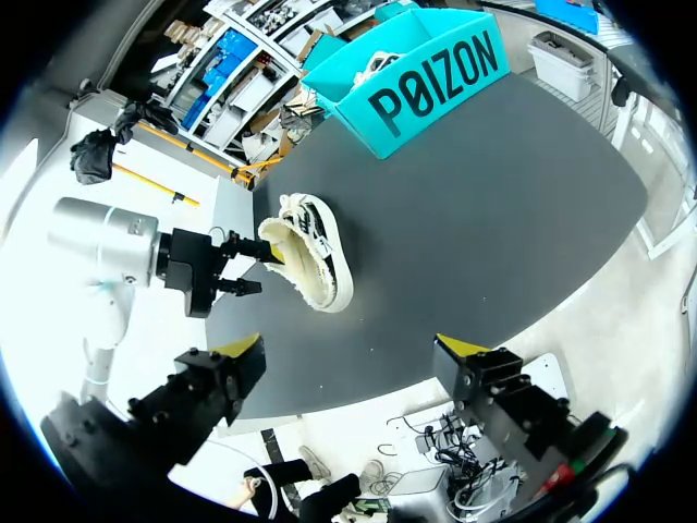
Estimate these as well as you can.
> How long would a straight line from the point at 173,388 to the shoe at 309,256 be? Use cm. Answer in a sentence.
Taking depth into account, the point at 173,388 and the shoe at 309,256 are 32.3 centimeters apart.
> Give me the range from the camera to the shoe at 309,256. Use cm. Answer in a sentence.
The camera is separated from the shoe at 309,256 by 37.1 centimeters.
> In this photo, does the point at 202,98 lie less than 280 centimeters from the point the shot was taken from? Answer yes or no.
yes
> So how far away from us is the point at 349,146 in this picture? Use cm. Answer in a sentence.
Seen from the camera, the point at 349,146 lies at a depth of 48.9 centimeters.
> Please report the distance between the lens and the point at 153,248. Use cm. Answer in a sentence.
The distance from the camera to the point at 153,248 is 20.2 centimeters.
